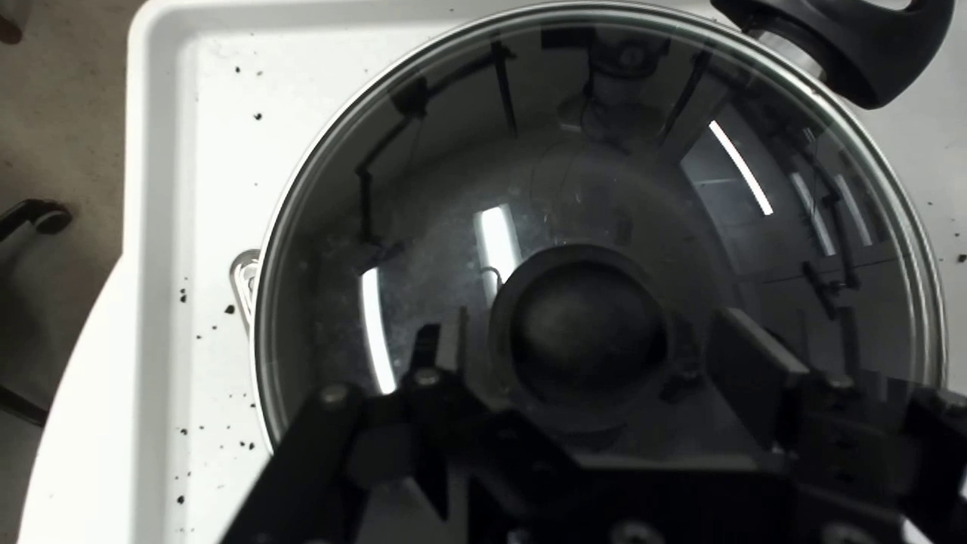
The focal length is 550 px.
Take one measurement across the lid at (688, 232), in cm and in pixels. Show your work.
Physical size ≈ 23.9 cm
Endpoints: (279, 215), (923, 243)
Apparent size = sqrt((923 - 279)^2 + (243 - 215)^2) = 645 px
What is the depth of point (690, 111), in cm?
23.6
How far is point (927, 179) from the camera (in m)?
0.296
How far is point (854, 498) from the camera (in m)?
0.082
